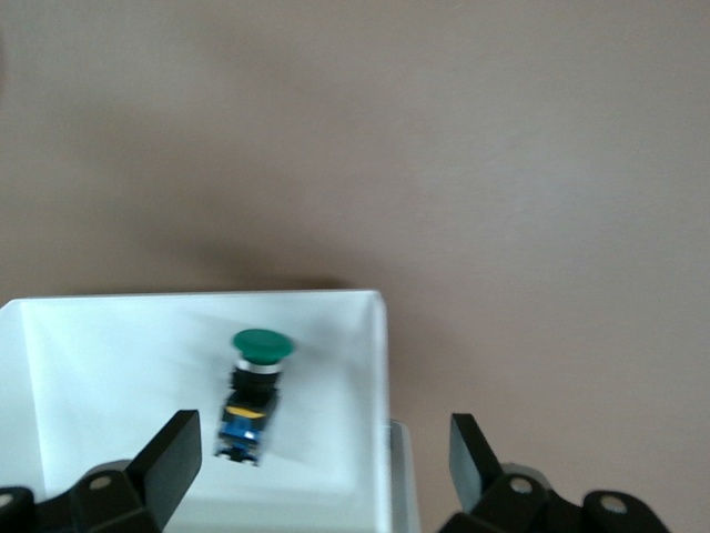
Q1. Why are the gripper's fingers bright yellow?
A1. They aren't yellow; they're black.

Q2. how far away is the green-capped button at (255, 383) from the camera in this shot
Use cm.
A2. 27.7 cm

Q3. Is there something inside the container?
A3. Yes, there is.

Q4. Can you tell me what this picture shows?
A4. A push button with a green cap and a black and blue body sits in a white container, with two black gripper fingers at the bottom edge and a plain beige-grey surface behind.

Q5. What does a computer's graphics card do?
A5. It processes and produces the images that are shown on the screen.

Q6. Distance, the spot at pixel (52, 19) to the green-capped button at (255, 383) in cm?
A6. 34.3 cm

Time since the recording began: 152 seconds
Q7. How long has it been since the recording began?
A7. It has been 152 seconds since the recording began.

